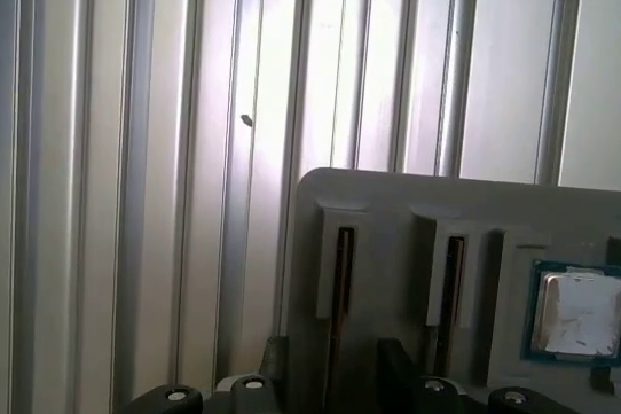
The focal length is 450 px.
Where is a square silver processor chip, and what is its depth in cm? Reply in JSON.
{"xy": [581, 302], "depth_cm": 15.7}
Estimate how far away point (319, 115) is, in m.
0.17
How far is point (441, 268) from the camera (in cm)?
14.7
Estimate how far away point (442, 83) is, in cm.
16.9
